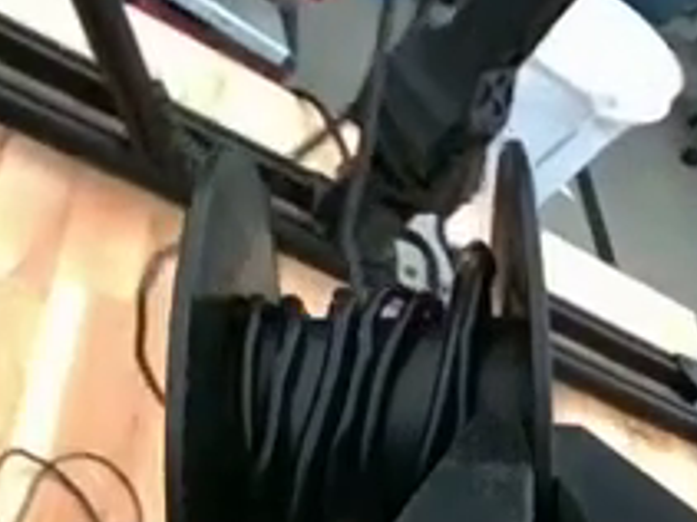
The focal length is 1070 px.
What is the true 3D distance from the surface at 417,312 to the black spool at 335,424? Measure in metres. Tell me briefly.
Approximately 0.017 m.
Next, the distance between the surface at 84,388 and the surface at 417,421. Measure in metres. Tell me briefly.
Around 0.441 m.
Which sits further from the lens, the surface at 84,388 or the black spool at 335,424? Tell me briefly.
The surface at 84,388, I'd say.
What's the length of the vector from the surface at 216,213 to the surface at 612,107? Measure in metres. Answer in a sentence.
They're about 1.789 m apart.
Need depth of the surface at 216,213 from the camera. Measure in metres. Tell me briefly.
About 0.124 m from the camera.
Say the depth of the surface at 417,421. Measure in metres. Tell me briefly.
Roughly 0.119 m.
distance the surface at 500,447 and the surface at 609,223
Measure in metres. Answer in a sentence.
That's roughly 2.904 m.
